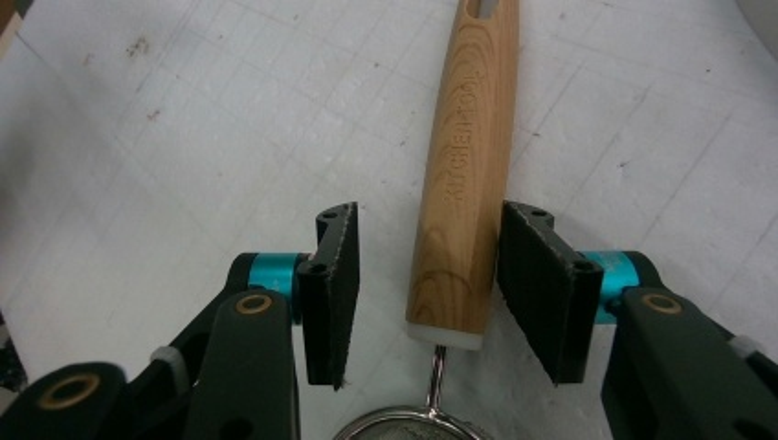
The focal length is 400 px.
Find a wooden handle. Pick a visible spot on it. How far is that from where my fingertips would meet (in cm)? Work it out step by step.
Where the fingertips would meet: pixel (420, 242), depth ≈ 11.2 cm
Wooden handle: pixel (457, 233), depth ≈ 10.2 cm
Ahead = object depth - fingertip depth = 10.2 - 11.2 = -1.0 cm
Right of the fingertips ≈ 0.9 cm
Down from the fingertips ≈ -0.3 cm
Total distance = √(ahead² + right² + down²) = √((-1.0)² + 0.9² + (-0.3)²) = 1.4 cm
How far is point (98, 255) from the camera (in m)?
0.199
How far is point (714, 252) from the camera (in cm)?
9.4
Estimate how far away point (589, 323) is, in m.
0.069
